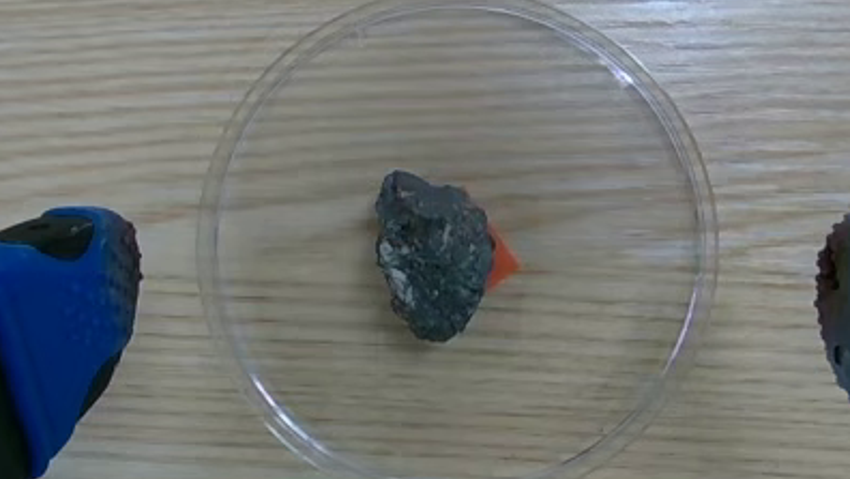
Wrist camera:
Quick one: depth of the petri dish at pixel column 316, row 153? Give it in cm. 15.9cm.
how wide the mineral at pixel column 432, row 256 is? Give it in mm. 20mm.
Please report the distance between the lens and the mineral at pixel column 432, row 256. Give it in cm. 14.2cm.
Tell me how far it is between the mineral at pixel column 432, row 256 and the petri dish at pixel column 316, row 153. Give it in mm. 33mm.
